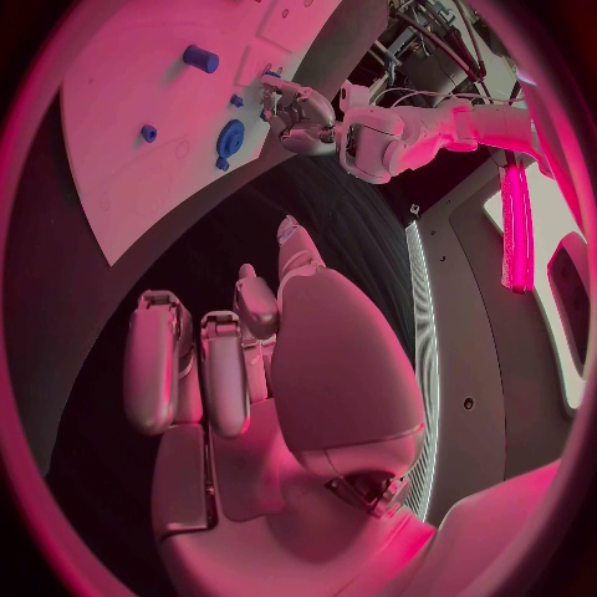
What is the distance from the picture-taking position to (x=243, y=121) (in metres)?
0.233

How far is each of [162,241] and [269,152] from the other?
38.1cm

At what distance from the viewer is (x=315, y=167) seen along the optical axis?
3.879 feet

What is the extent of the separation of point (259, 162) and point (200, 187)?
259 mm

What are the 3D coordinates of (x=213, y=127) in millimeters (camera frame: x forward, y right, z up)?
(186, -122, 208)

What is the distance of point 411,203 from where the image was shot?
2.411m

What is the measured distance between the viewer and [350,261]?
1.101 m

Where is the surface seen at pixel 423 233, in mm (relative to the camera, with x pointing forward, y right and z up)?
(2170, 2118, 850)

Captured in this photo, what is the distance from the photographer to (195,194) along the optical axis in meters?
0.286

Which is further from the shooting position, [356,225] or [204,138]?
[356,225]

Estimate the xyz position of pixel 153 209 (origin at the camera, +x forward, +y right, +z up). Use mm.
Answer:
(182, -206, 105)

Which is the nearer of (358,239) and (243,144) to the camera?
(243,144)

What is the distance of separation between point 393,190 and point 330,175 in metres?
1.834

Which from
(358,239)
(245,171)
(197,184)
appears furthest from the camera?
(358,239)

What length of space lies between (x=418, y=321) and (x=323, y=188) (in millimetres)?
1403

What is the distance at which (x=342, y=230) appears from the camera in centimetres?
115.4

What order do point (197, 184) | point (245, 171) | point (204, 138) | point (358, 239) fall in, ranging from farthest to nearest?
point (358, 239) > point (245, 171) > point (197, 184) > point (204, 138)

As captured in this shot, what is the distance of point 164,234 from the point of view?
26.1 centimetres

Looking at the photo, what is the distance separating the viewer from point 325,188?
118.5 cm

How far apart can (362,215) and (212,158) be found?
1557mm

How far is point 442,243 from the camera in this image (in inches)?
68.35

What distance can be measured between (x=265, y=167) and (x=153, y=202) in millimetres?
436
